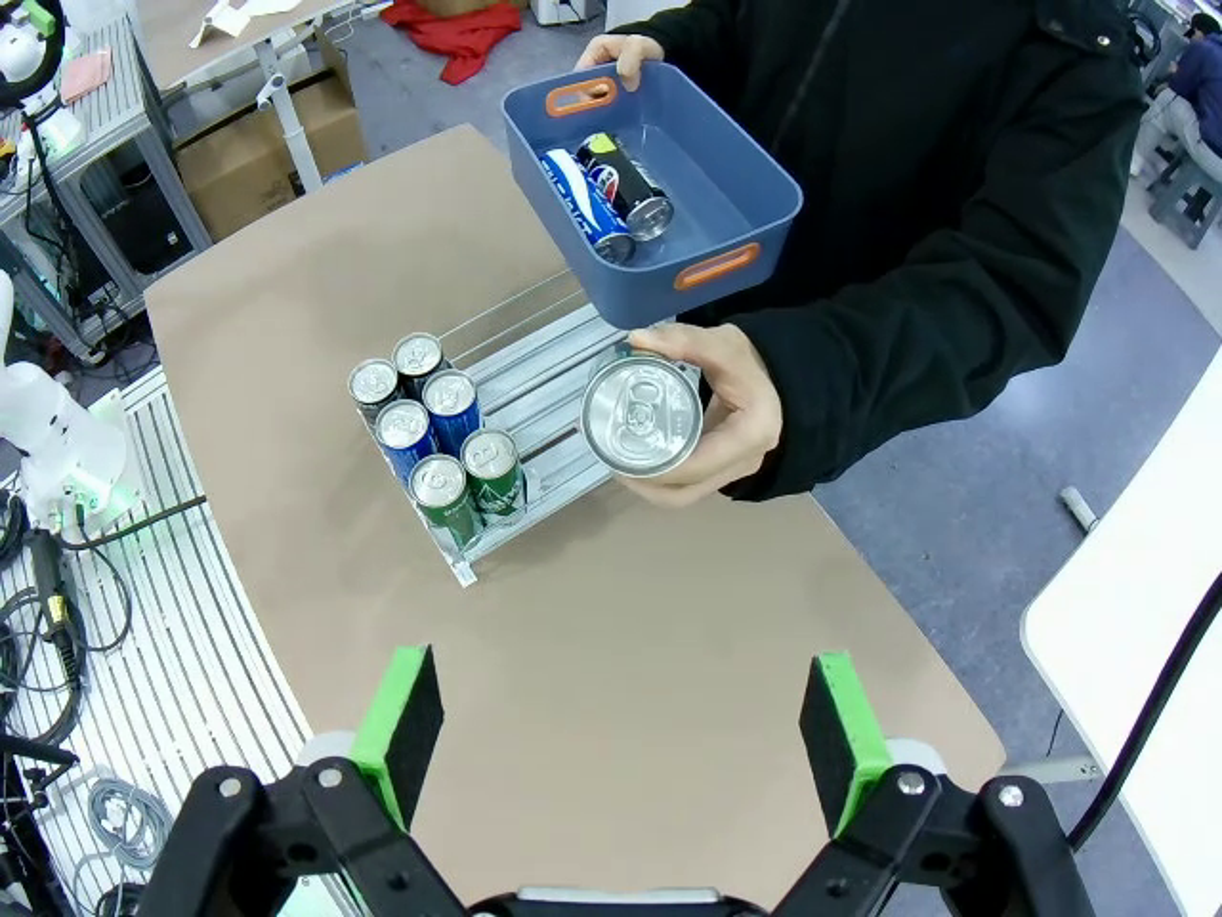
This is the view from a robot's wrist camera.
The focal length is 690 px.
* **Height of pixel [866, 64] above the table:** 383 millimetres
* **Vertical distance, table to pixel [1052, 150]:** 412 millimetres
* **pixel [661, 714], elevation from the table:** 0 millimetres
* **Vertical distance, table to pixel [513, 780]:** 0 millimetres
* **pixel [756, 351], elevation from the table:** 366 millimetres
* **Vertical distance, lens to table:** 693 millimetres
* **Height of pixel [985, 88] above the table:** 412 millimetres
